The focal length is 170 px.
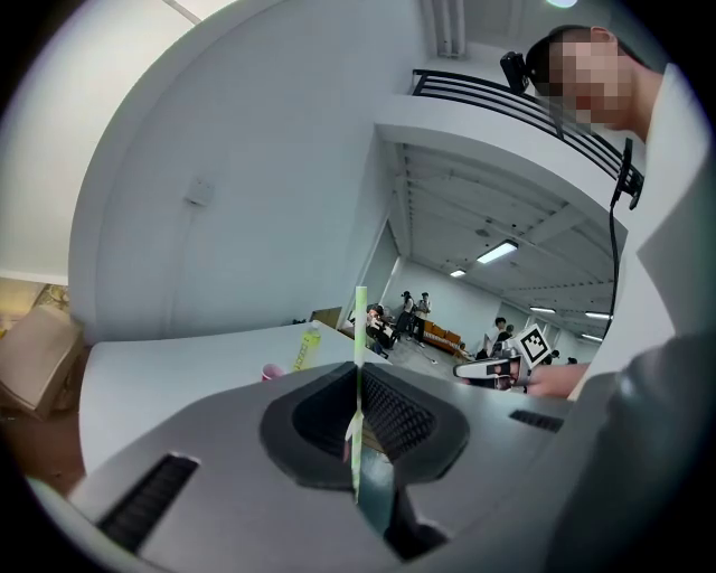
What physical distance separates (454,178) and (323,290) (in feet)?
6.279

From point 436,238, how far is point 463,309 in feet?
8.574

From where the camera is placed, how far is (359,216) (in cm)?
150.4

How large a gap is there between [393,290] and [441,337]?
6.916 ft

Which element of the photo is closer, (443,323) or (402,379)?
(402,379)

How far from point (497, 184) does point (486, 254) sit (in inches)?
54.03

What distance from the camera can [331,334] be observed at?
3.394 feet

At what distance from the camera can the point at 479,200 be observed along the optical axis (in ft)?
5.716

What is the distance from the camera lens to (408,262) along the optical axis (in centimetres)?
523.9

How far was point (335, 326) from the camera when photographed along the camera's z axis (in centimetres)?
194.6

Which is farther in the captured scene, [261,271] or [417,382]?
[261,271]

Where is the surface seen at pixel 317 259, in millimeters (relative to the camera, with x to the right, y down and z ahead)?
(-294, -187, 1174)

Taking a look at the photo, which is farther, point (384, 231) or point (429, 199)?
point (384, 231)

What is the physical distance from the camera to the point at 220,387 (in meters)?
0.348

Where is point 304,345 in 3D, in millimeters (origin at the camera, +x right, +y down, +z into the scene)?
(-179, 200, 532)

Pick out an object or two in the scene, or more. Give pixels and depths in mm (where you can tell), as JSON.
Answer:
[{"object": "thin black cable", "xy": [616, 194]}, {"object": "straw", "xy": [359, 363], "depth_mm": 107}]

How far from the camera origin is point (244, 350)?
0.543m

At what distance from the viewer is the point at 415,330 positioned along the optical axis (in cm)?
490.7
